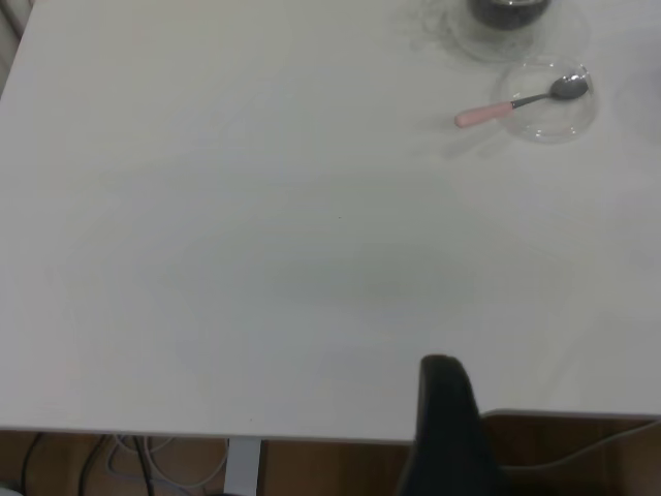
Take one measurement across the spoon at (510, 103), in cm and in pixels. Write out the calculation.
True size ≈ 12.2 cm
Endpoints: (454, 118), (586, 83)
Size in pixels = √((586 - 454)² + (118 - 83)²) = 137 px
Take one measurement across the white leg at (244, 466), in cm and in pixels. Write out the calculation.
True size ≈ 6.8 cm
Endpoints: (226, 465), (258, 468)
Size in pixels = √((258 - 226)² + (468 - 465)²) = 32 px
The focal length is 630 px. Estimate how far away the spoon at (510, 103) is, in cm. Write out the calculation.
Depth = focal length · true size / size in pixels = 630 · 12.2 / 137 = 56.1 cm
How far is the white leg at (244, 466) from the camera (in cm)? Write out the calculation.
Depth = focal length · true size / size in pixels = 630 · 6.8 / 32 = 133.9 cm
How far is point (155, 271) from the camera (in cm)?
52.0
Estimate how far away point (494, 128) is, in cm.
56.0
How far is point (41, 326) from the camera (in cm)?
50.6
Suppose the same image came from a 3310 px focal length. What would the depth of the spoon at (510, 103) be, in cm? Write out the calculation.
Depth = focal length · true size / size in pixels = 3310 · 12.2 / 137 = 294.8 cm
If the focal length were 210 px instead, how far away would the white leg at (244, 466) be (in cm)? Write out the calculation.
Depth = focal length · true size / size in pixels = 210 · 6.8 / 32 = 44.6 cm
